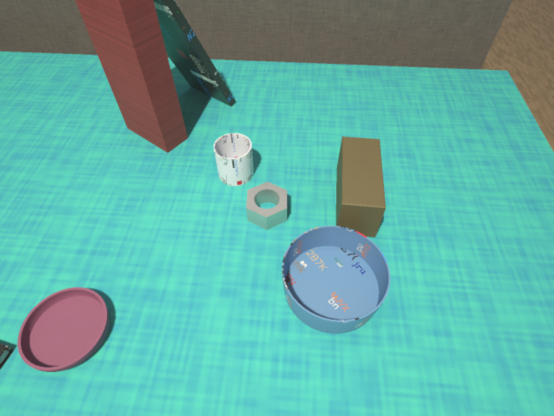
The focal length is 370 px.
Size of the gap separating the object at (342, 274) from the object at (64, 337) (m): 0.140 m
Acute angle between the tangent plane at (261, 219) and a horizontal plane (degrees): 89 deg
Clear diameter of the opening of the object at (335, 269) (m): 0.083 m
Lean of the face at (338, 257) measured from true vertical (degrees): 90 deg
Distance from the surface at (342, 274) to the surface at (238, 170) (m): 0.145 m
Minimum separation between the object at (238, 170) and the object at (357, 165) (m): 0.089 m
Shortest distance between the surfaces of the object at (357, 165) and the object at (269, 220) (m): 0.047 m
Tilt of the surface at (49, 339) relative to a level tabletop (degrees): 0 deg
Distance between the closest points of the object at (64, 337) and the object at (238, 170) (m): 0.160 m
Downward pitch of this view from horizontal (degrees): 52 deg
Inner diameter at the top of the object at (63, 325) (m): 0.061 m
